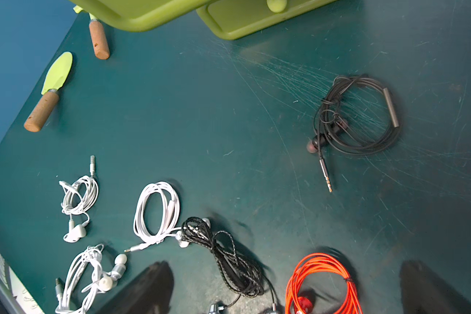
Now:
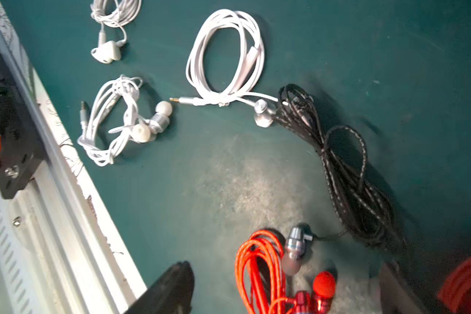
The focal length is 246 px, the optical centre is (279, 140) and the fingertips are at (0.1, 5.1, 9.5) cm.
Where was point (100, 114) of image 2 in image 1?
[72, 283]
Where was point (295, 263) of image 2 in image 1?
out of view
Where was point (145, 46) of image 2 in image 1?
[104, 220]
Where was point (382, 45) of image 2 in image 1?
[236, 177]
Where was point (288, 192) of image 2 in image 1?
[206, 284]
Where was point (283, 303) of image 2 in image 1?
out of view
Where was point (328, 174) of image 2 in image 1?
[218, 262]
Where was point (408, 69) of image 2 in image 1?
[250, 187]
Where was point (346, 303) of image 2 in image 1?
out of view
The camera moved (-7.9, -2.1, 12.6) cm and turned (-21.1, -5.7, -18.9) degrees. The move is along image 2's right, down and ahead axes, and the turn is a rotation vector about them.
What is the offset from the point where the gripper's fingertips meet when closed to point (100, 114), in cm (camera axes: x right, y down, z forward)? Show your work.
Match in image 1: (72, 283)
Lens distortion: small
With the camera's turn undone = (72, 283) rotated by (21.1, 5.7, 18.9) degrees = (109, 118)
Parallax in x = 109 - 100 = 9 px, too small to triangulate
Estimated depth: about 22.9 cm
Right of the camera: about -16.7 cm
Down from the camera: about -2.2 cm
Offset = (right, down, depth) - fingertips = (-16.7, -2.2, 22.9) - (0.1, 5.1, 9.5) = (-16.8, -7.3, 13.4) cm
Between the fingers? no
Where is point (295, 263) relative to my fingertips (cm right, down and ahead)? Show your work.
Match in image 1: out of view, so can't triangulate
Estimated depth: about 14.4 cm
Right of the camera: about 1.0 cm
Down from the camera: about 6.7 cm
Offset = (right, down, depth) - fingertips = (1.0, 6.7, 14.4) - (0.1, 5.1, 9.5) = (0.9, 1.6, 4.9) cm
Between the fingers? no
